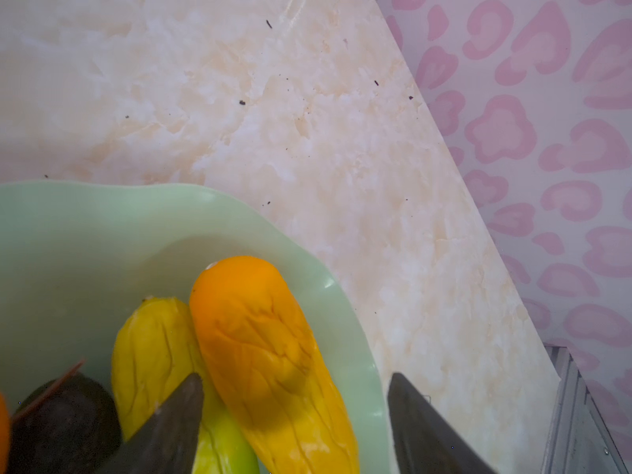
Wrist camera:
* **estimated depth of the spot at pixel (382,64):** 35.4 centimeters
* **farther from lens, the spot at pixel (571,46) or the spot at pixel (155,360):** the spot at pixel (571,46)
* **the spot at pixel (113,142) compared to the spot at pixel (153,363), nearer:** the spot at pixel (153,363)
